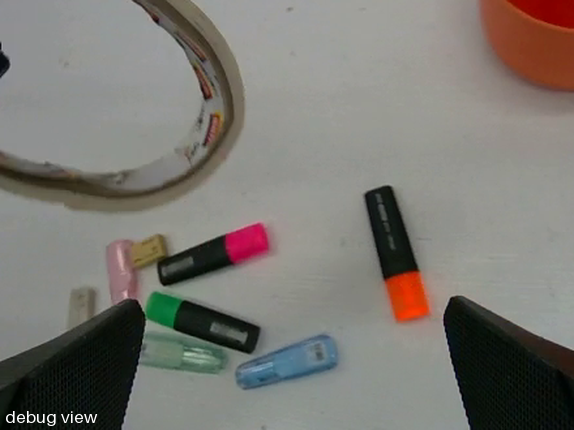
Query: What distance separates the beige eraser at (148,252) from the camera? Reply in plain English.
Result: It's about 46.3 centimeters away.
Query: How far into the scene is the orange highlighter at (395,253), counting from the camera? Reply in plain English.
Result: I'd estimate 38.4 centimeters.
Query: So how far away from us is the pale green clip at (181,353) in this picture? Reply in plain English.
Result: Roughly 42.5 centimeters.
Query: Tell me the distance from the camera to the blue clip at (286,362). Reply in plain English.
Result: 39.2 centimeters from the camera.
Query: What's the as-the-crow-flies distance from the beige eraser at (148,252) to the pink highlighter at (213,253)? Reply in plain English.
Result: Straight line: 6.9 centimeters.
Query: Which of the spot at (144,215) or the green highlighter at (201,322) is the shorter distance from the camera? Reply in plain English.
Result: The green highlighter at (201,322) is closest.
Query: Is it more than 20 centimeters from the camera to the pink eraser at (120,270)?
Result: Yes.
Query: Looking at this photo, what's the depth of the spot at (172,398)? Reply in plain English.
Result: Somewhere near 43.1 centimeters.
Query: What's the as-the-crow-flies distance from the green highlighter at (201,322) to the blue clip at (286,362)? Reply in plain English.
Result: That's roughly 8.1 centimeters.
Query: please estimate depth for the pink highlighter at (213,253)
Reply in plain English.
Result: It's roughly 43.5 centimeters from the lens.
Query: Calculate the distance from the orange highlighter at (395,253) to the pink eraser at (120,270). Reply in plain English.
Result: About 25.0 centimeters, straight-line.
